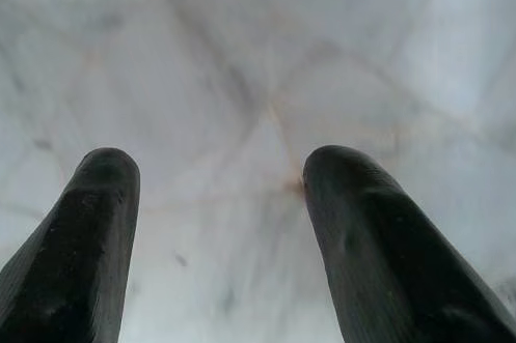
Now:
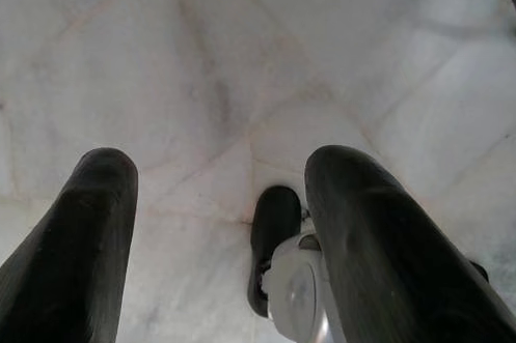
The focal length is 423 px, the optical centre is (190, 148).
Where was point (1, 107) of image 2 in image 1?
[49, 146]
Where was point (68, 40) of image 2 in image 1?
[92, 73]
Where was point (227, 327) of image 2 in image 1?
[305, 294]
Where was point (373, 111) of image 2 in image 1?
[381, 52]
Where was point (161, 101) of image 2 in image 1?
[185, 99]
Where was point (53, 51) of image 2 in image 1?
[81, 85]
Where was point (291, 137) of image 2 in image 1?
[311, 97]
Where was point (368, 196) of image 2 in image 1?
on the gripper
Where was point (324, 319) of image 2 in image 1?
hidden
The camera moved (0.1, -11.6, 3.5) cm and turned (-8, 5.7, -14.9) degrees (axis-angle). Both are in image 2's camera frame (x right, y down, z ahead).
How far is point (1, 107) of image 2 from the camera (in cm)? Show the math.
Match in image 1: (49, 146)
Lens distortion: small
Without the rotation = (49, 146) rotated by (8, -5.7, 14.9) degrees = (12, 42)
Disparity in y = 42 - 107 = -65 px
Pixels from centre = 42 - 148 = -106 px
Depth = (focal length × move down - pixels from centre × move ahead) / disparity = (423 × (-11.6) - (-106) × 3.5) / (-65) = (-4906.8 - (-371)) / (-65) = -4535.8 / (-65) = 69.8 cm
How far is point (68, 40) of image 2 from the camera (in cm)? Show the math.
Match in image 1: (92, 73)
Lens distortion: small
Without the rotation = (92, 73) rotated by (8, -5.7, 14.9) degrees = (74, -23)
Disparity in y = -23 - 40 = -63 px
Pixels from centre = -23 - 148 = -171 px
Depth = (focal length × move down - pixels from centre × move ahead) / disparity = (423 × (-11.6) - (-171) × 3.5) / (-63) = (-4906.8 - (-598.5)) / (-63) = -4308.3 / (-63) = 68.4 cm
